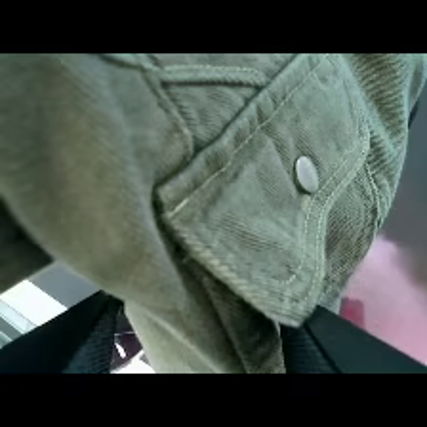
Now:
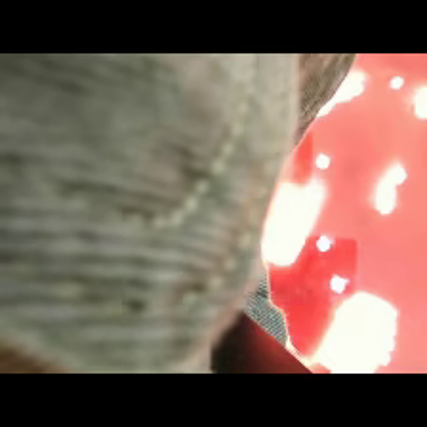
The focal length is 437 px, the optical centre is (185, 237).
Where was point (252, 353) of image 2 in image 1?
on the gripper
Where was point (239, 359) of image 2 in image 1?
on the gripper
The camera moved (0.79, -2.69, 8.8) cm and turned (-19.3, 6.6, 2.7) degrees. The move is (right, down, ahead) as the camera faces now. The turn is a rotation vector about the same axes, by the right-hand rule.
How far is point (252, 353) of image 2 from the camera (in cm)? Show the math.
Match in image 1: it moves with the camera, so can't triangulate
Depth ≈ 10.8 cm
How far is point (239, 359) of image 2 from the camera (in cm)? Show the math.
Match in image 1: it moves with the camera, so can't triangulate
Depth ≈ 10.6 cm
